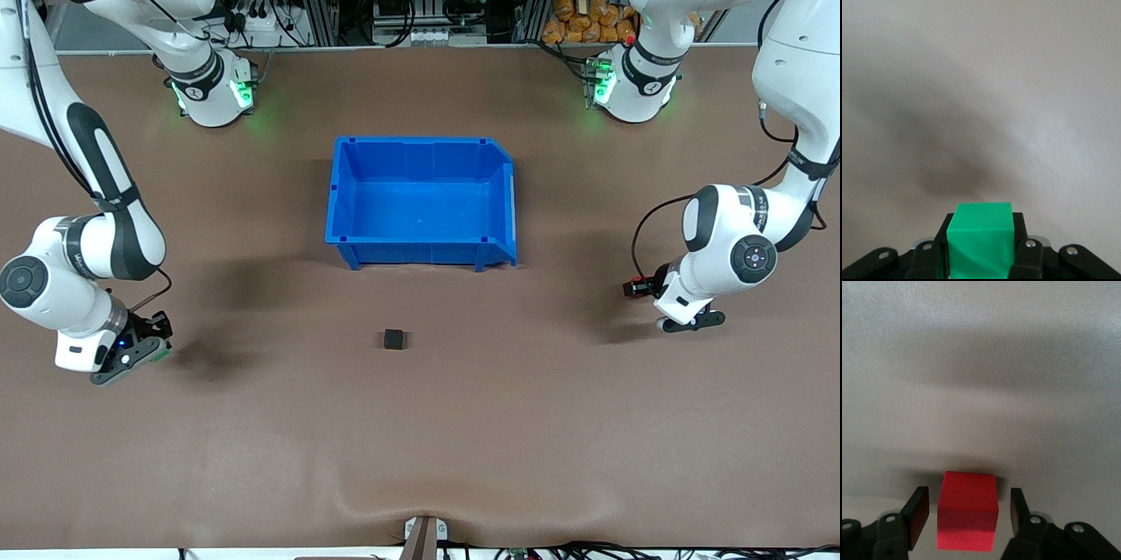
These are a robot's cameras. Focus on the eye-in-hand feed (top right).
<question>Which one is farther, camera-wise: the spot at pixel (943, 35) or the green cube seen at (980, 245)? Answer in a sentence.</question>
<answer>Of the spot at pixel (943, 35) and the green cube seen at (980, 245), the more remote from the camera is the spot at pixel (943, 35).</answer>
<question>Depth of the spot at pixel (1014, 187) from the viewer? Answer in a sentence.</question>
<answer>The camera is separated from the spot at pixel (1014, 187) by 21.8cm.</answer>
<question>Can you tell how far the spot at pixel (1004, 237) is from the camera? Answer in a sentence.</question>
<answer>The depth of the spot at pixel (1004, 237) is 11.6cm.</answer>
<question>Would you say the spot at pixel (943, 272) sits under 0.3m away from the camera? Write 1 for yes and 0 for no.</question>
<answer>1</answer>
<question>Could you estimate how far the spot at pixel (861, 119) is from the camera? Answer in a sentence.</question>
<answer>From where the picture was taken, the spot at pixel (861, 119) is about 22.2cm away.</answer>
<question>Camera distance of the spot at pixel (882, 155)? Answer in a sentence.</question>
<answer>The range from the camera to the spot at pixel (882, 155) is 22.4cm.</answer>
